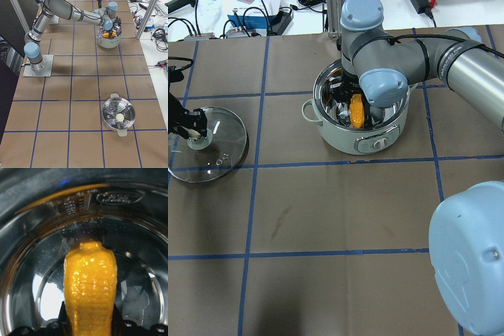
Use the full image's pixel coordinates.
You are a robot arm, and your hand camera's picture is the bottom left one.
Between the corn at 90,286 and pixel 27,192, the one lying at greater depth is the corn at 90,286.
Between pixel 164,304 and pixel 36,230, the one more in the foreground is pixel 36,230.
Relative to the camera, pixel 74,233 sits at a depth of 16 centimetres.
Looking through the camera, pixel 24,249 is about 15 centimetres away.
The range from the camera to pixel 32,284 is 17 centimetres.
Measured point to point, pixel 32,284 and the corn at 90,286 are 7 centimetres apart.
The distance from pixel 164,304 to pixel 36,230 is 15 centimetres.
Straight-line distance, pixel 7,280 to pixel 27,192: 9 centimetres.
